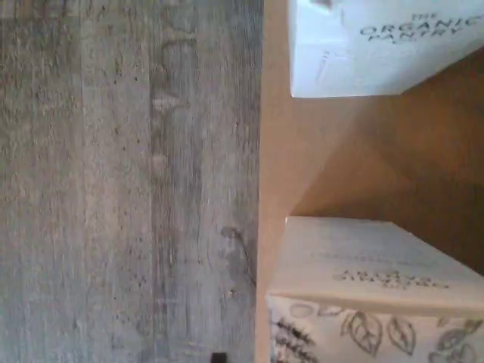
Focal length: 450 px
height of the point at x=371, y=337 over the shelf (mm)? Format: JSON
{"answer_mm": 189}
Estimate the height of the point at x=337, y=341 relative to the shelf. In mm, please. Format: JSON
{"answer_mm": 189}
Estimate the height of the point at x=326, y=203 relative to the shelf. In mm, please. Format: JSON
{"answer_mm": 0}
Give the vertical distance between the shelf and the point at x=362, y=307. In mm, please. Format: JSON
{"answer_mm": 187}
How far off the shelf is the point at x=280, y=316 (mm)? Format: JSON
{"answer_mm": 186}
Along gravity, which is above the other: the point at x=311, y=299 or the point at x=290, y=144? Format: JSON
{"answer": "point at x=311, y=299"}
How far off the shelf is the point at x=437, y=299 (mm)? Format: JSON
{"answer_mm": 182}
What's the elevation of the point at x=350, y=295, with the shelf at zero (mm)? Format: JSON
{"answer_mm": 184}
